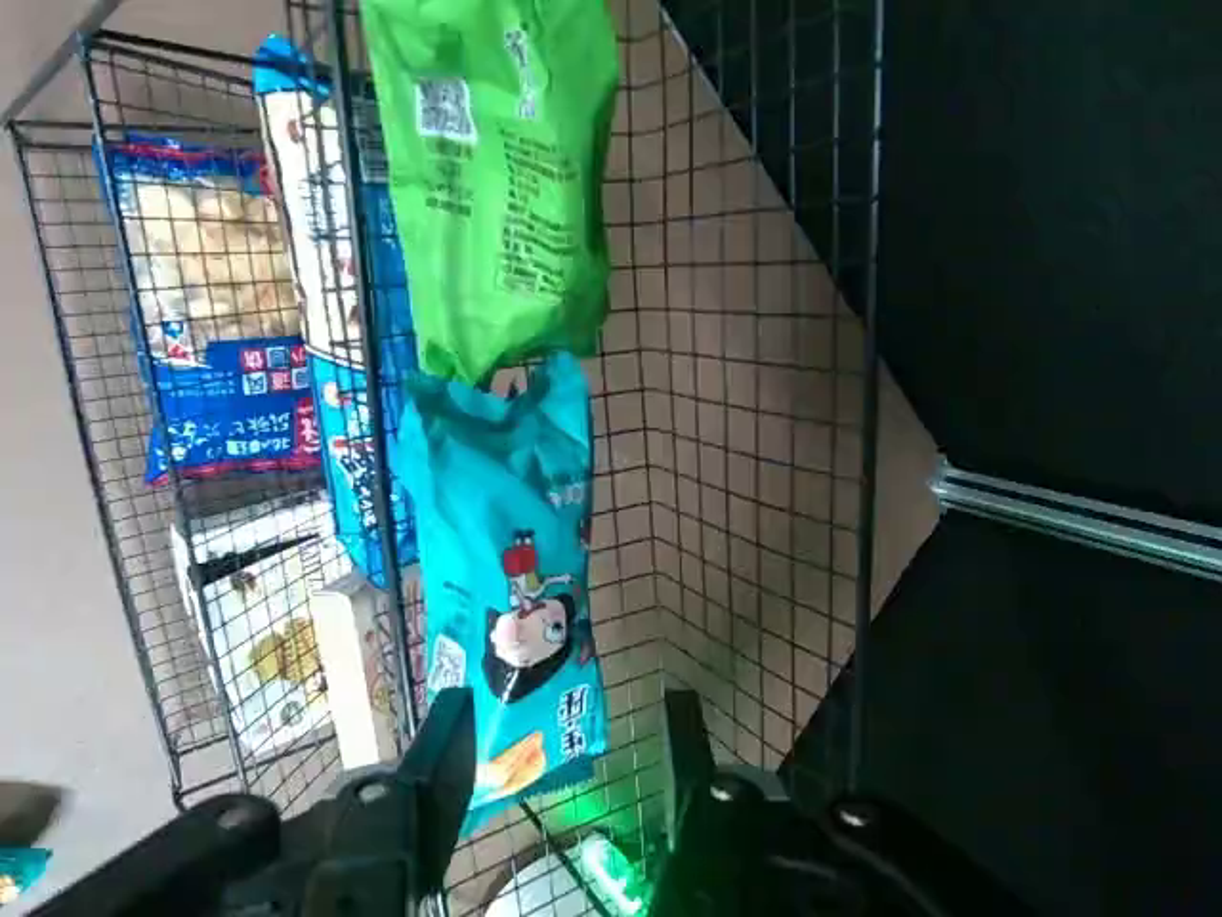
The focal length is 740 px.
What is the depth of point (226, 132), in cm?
43.8
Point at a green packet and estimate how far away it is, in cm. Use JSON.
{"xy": [493, 90], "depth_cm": 14.6}
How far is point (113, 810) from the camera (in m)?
0.501
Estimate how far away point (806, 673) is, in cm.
85.5
